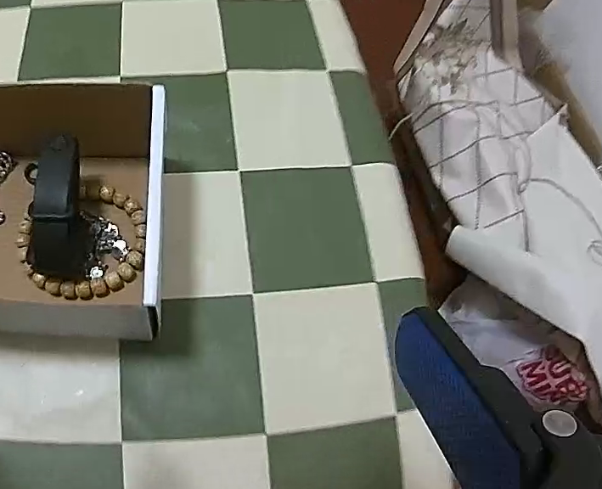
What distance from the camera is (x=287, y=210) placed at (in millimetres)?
327

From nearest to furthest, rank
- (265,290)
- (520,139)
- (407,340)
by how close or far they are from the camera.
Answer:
(407,340), (265,290), (520,139)

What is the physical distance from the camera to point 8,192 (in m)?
0.288

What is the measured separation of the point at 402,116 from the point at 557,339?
16.02 inches

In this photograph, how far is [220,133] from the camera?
0.337 m

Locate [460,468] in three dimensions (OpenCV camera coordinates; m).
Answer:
(0.033, 0.044, 0.093)

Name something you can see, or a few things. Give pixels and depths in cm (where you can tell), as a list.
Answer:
- wooden bead bracelet [87, 283]
- green-and-cream checkered table [265, 262]: 31.2 cm
- black wristband [57, 207]: 24.2 cm

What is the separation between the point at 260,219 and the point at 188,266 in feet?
0.176

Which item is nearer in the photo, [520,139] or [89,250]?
[89,250]

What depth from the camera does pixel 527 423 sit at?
8.2 centimetres

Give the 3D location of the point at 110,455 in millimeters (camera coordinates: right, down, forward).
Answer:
(-94, 116, 251)

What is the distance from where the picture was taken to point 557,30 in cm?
83.6

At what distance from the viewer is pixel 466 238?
0.654m

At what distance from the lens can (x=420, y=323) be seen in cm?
11.2

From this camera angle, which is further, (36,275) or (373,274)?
(373,274)

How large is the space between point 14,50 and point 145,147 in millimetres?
144

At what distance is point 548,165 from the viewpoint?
0.722 m

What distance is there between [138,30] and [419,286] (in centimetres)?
27.3
